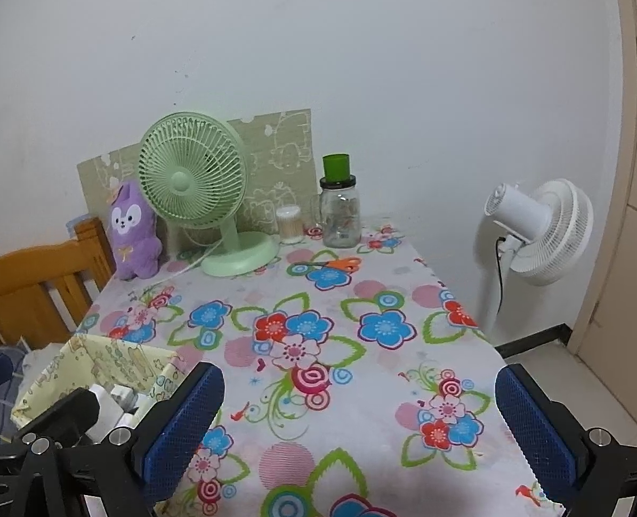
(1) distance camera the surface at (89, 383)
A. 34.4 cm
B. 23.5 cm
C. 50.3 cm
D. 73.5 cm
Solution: A.
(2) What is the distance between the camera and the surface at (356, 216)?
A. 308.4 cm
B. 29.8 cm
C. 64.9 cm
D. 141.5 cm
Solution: C.
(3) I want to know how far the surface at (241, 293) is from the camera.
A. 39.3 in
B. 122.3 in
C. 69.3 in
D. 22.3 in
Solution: D.
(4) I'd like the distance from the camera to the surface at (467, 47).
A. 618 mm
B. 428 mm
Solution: A.
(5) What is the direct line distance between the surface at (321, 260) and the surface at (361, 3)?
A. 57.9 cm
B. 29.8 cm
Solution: A.
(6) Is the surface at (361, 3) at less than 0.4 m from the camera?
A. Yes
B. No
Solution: B.
